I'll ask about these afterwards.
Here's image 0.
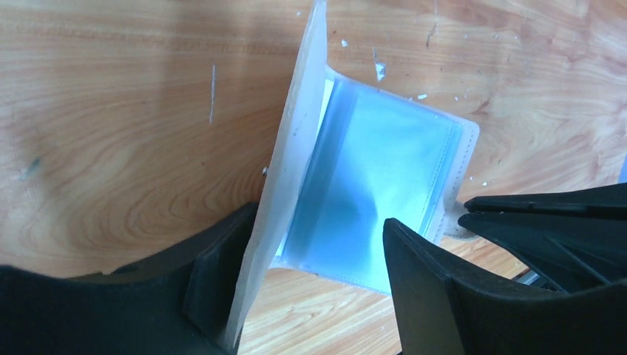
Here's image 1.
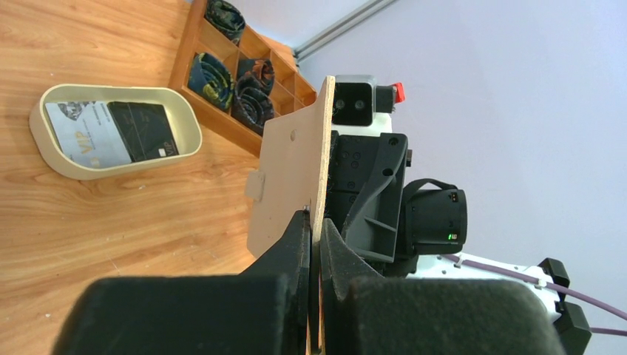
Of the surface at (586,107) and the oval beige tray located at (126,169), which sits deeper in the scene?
the surface at (586,107)
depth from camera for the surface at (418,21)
799 mm
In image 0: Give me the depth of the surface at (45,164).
104 mm
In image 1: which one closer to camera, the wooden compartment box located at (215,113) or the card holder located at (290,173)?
the card holder
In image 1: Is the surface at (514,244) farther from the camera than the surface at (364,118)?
yes
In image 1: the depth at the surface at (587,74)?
648 mm
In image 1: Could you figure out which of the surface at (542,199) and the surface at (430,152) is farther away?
the surface at (430,152)
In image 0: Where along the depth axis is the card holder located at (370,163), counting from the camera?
156 mm
